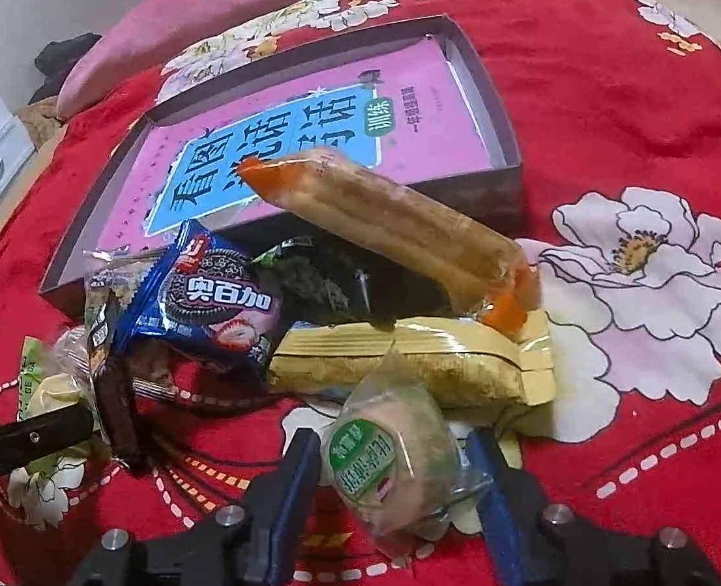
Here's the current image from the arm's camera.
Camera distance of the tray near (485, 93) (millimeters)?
202 mm.
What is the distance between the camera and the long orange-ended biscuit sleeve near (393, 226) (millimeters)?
120 mm.
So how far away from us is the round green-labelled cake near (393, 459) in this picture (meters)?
0.099 m.
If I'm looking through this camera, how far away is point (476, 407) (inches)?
4.7 in.
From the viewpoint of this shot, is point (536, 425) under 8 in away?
Yes.
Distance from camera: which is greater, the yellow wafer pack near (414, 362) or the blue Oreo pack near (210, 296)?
The blue Oreo pack.
